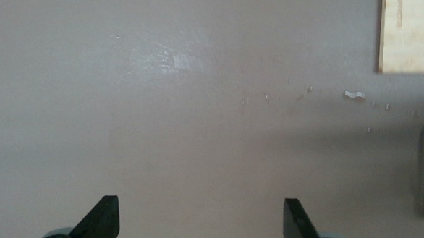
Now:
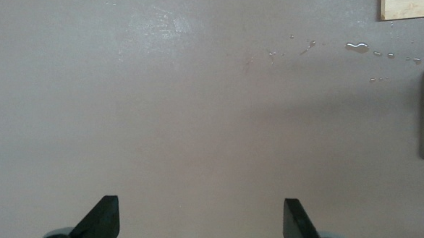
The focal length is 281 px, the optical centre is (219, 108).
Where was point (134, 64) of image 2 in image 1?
[131, 96]
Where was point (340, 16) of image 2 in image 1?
[338, 65]
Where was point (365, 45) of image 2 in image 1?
[362, 95]
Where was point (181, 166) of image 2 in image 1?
[168, 203]
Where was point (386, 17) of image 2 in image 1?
[383, 70]
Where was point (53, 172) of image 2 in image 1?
[38, 197]
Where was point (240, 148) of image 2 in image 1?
[230, 190]
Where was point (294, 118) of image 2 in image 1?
[287, 163]
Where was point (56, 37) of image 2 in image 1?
[58, 64]
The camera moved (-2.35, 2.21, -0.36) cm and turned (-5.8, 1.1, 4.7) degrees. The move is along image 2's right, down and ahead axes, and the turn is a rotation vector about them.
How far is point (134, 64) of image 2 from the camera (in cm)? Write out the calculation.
Match in image 1: (131, 96)
Lens distortion: small
With the camera's turn undone = (131, 96) rotated by (5.8, -1.1, -4.7) degrees = (122, 75)
Disparity in x = 122 - 134 = -12 px
Pixels from centre = 122 - 219 = -97 px
Depth = (focal length × move right - pixels from centre × move ahead) / disparity = (281 × (-2.35) - (-97) × (-0.36)) / (-12) = (-660.35 - 34.92) / (-12) = -695.27 / (-12) = 57.9 cm
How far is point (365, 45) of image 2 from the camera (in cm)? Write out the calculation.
Match in image 1: (362, 95)
Lens distortion: small
With the camera's turn undone = (362, 95) rotated by (5.8, -1.1, -4.7) degrees = (354, 55)
Disparity in x = 354 - 365 = -11 px
Pixels from centre = 354 - 219 = 135 px
Depth = (focal length × move right - pixels from centre × move ahead) / disparity = (281 × (-2.35) - 135 × (-0.36)) / (-11) = (-660.35 - (-48.6)) / (-11) = -611.75 / (-11) = 55.6 cm
